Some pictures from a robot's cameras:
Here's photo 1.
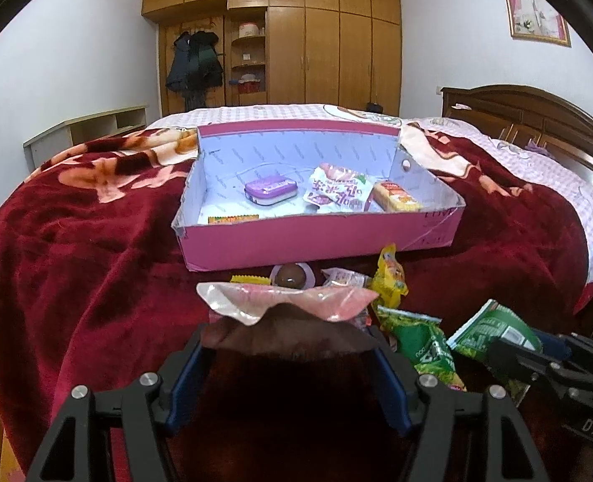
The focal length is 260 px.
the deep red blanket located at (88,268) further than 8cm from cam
Yes

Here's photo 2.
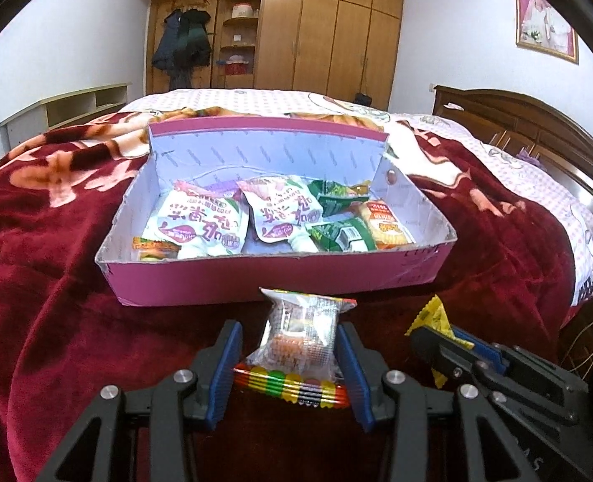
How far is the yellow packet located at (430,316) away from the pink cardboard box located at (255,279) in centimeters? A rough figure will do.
11

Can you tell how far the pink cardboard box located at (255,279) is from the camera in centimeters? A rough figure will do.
16

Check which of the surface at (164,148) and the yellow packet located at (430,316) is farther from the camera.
surface at (164,148)

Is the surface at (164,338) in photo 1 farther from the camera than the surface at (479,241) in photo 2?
No

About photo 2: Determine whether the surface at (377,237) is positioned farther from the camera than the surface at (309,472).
Yes

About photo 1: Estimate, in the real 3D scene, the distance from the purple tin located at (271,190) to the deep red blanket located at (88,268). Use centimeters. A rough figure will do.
21

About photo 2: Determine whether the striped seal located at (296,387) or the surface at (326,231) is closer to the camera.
striped seal located at (296,387)

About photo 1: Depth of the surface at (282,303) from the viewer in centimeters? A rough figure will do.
9

